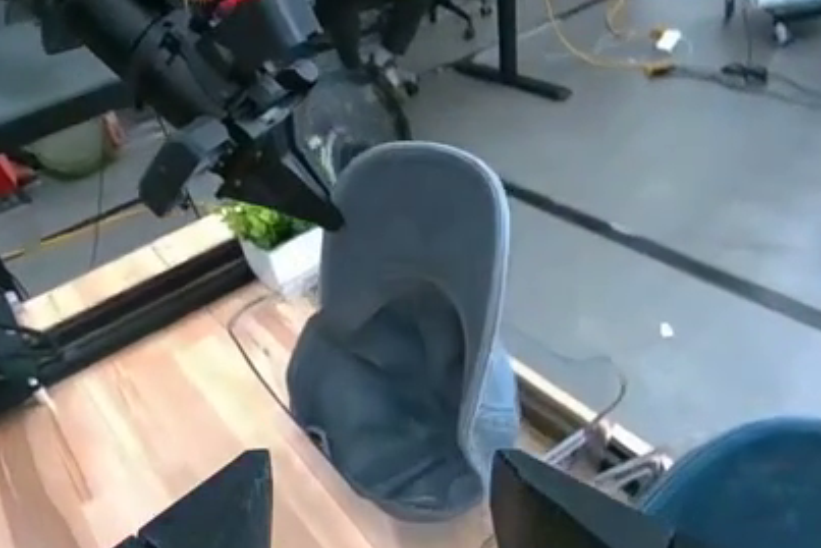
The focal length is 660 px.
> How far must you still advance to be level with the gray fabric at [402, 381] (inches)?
11.6 in.
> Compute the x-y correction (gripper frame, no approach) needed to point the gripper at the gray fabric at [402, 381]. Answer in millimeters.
Right by 34 mm / down by 103 mm.
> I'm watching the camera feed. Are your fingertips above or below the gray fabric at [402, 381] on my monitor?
Below.
